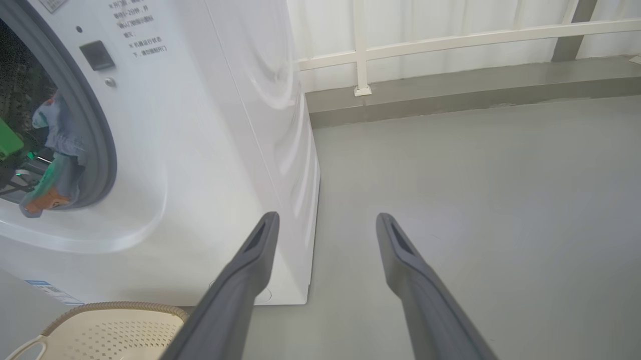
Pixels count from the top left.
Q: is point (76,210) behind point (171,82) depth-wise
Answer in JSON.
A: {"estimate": true}
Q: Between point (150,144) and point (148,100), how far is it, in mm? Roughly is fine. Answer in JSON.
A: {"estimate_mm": 59}
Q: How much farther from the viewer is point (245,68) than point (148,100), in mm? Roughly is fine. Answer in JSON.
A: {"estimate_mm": 61}
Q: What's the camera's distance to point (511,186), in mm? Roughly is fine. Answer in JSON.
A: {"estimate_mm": 632}
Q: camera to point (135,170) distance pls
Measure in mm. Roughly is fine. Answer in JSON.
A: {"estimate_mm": 286}
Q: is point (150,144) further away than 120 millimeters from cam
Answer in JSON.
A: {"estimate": true}
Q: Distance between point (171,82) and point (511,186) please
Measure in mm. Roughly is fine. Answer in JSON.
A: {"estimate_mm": 754}
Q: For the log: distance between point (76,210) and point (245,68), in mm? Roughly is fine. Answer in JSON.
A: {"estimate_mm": 325}
